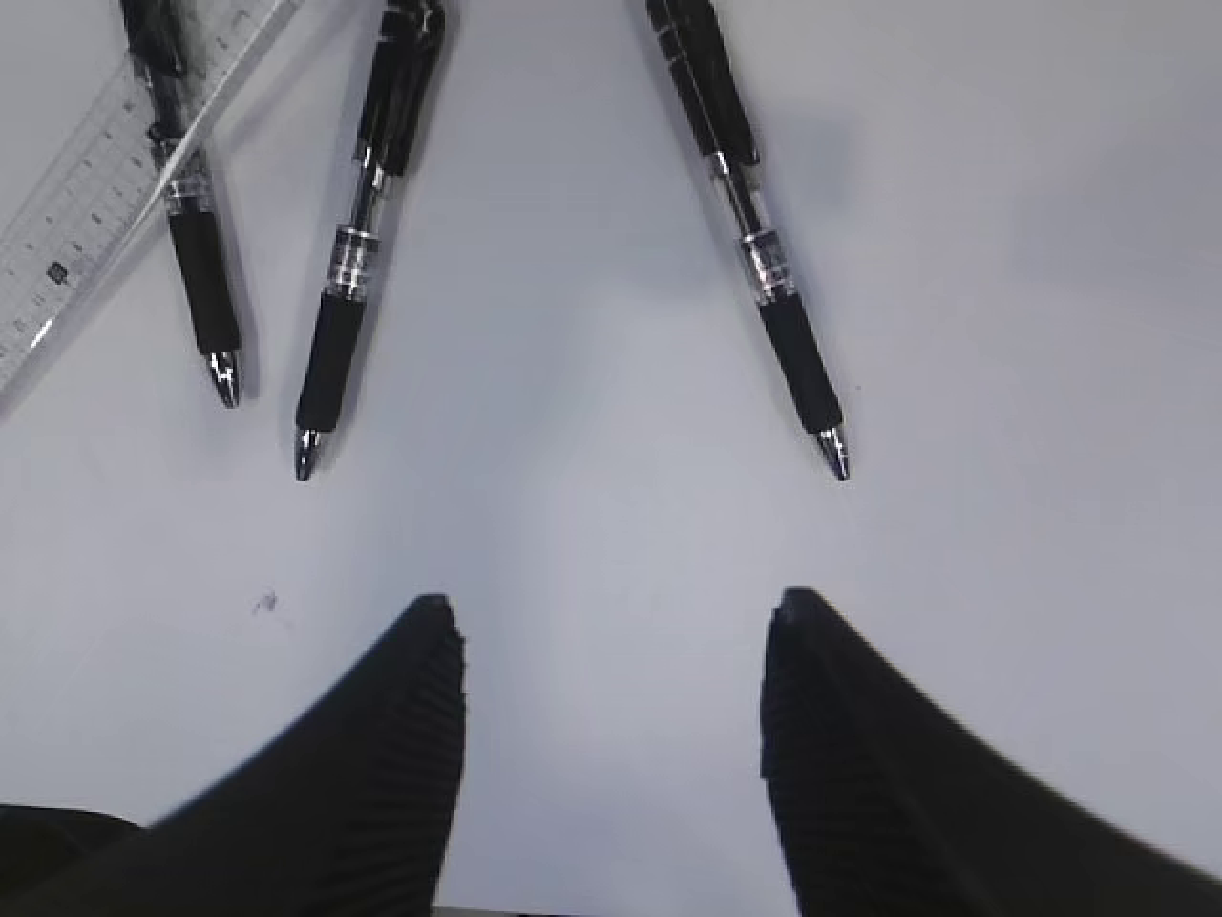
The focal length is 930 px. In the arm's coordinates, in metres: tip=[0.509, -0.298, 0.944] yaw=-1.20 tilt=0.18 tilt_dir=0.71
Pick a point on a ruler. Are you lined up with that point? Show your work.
Ruler: pixel (104, 182)
Spot straight below the gripper: (628, 377)
Offset right in the picture: about -0.142 m
Offset up in the picture: about 0.053 m
Picture right, in the arm's axes = (cos(yaw), sin(yaw)) = (cos(-1.20), sin(-1.20)) = (0.362, -0.932)
Picture up, in the arm's axes = (-sin(yaw), cos(yaw)) = (0.932, 0.362)
Move = offset right * picture right + offset up * picture up = -0.142 * (0.362, -0.932) + 0.053 * (0.932, 0.362) = (-0.002, 0.152) m
New position = tip + move = (0.509, -0.298) + (-0.002, 0.152) = (0.507, -0.146) m
Distance to move = sqrt((-0.002)^2 + 0.152^2) = 0.152 m
Lined up (within 0.02 m)? 0.152 >= 0.02, so no
